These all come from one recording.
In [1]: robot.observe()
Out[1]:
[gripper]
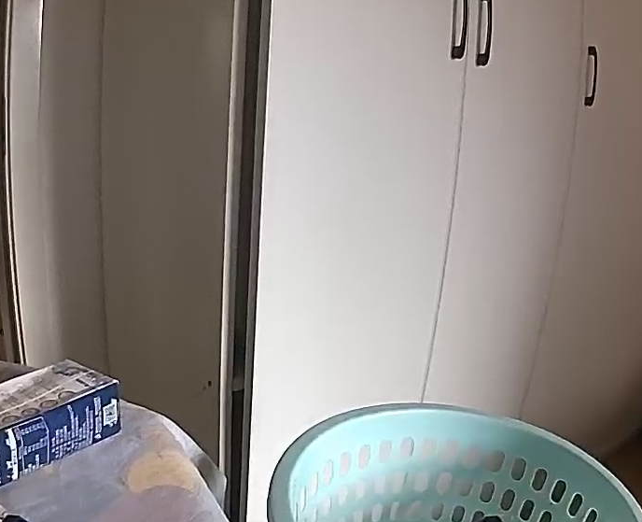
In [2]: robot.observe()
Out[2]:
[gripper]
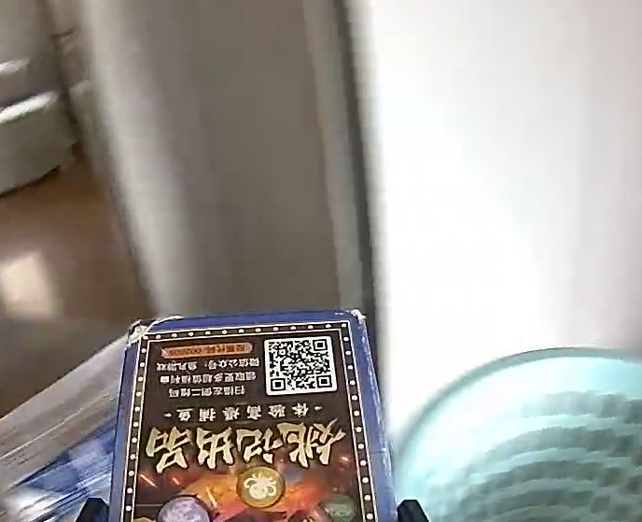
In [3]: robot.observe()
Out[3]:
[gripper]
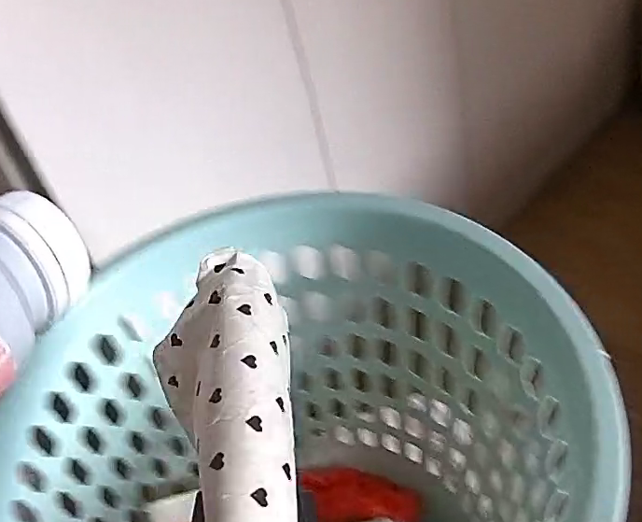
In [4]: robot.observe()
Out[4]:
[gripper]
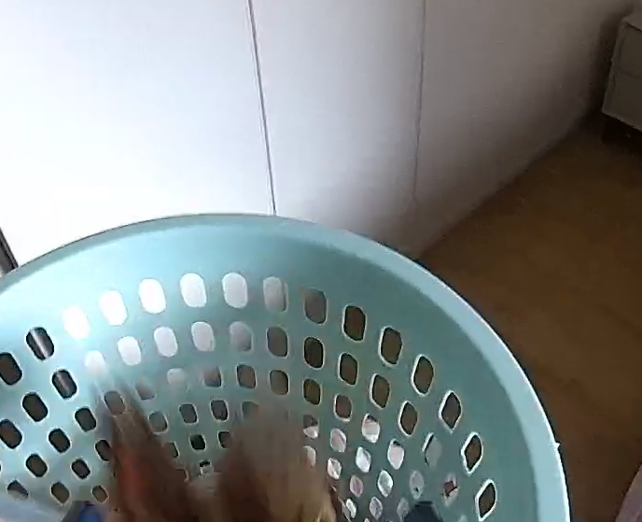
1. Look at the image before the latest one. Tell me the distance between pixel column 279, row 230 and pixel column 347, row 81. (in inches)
21.1 inches
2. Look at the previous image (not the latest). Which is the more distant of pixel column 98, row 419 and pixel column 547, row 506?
pixel column 98, row 419
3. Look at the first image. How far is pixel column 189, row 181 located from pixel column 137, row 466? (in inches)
19.5 inches
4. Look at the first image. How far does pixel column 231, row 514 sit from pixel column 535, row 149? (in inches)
31.7 inches
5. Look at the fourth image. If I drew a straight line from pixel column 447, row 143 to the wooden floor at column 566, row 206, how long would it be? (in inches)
20.2 inches
